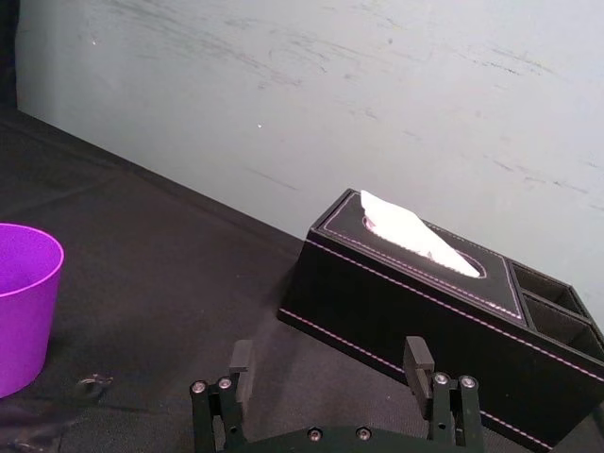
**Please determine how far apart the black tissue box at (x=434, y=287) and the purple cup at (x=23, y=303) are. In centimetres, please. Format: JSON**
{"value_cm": 24.5}

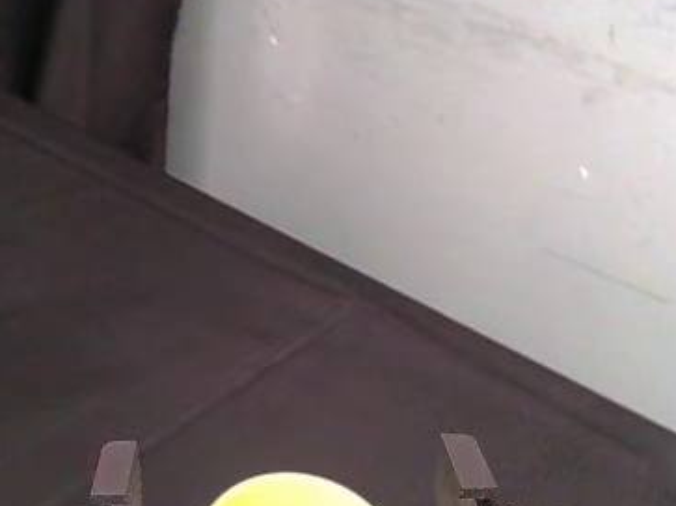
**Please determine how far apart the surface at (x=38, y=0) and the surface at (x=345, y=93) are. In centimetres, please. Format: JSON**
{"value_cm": 37.3}

